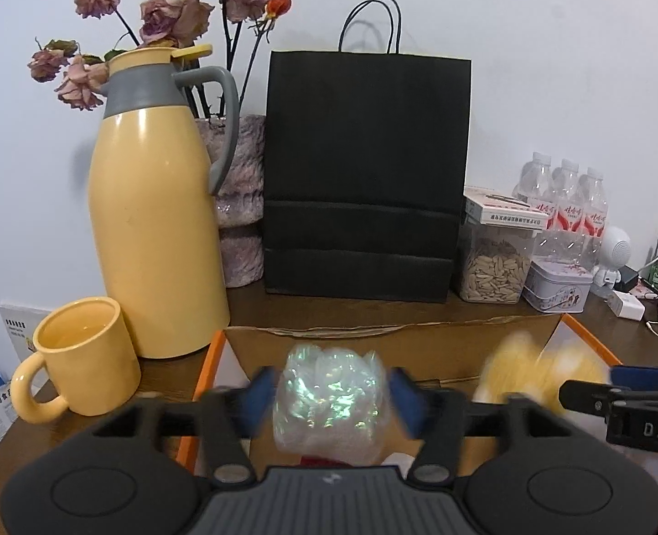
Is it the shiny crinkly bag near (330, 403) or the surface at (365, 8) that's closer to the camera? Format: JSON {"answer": "shiny crinkly bag near (330, 403)"}
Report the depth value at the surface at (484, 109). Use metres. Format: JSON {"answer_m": 0.48}
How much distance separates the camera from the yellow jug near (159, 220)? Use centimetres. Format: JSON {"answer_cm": 27}
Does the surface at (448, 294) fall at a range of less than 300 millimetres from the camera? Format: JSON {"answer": false}
